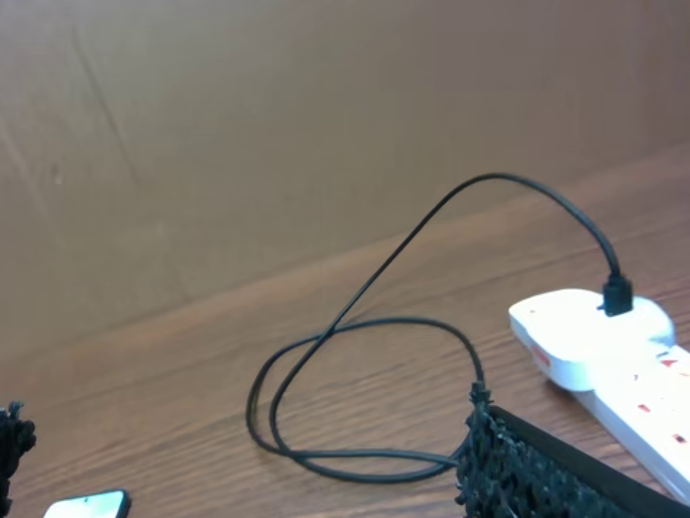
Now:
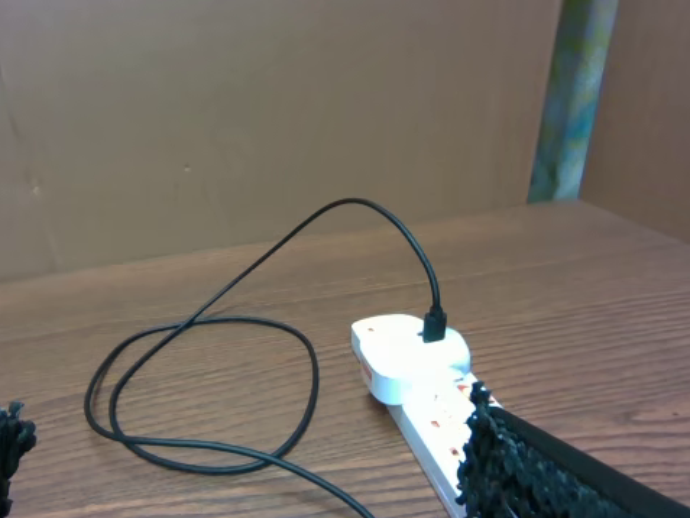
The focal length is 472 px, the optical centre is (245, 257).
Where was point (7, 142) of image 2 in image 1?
[131, 190]
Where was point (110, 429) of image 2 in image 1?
[276, 445]
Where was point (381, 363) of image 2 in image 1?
[556, 347]
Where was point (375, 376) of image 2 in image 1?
[553, 362]
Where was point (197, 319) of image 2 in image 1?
[337, 326]
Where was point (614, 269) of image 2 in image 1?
out of view
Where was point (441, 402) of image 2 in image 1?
[645, 382]
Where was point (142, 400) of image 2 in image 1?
[300, 413]
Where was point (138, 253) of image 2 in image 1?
[263, 272]
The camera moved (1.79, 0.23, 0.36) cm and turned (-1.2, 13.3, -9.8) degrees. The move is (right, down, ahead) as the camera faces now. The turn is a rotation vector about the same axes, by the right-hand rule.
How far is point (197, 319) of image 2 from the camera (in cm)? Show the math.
Match in image 1: (337, 326)
Lens distortion: small
Without the rotation = (337, 326) rotated by (1.2, -13.3, 9.8) degrees = (215, 320)
Shift in x = 215 - 197 = 18 px
Pixels from centre = 215 - 245 = -30 px
Depth = (focal length · move right - pixels from centre · move ahead) / shift = (472 · 1.79 - (-30) · 0.36) / 18 = (844.88 - (-10.8)) / 18 = 855.68 / 18 = 47.5 cm
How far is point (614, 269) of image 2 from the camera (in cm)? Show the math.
Match in image 1: out of view, so can't triangulate
Depth by eye ≈ 48.1 cm
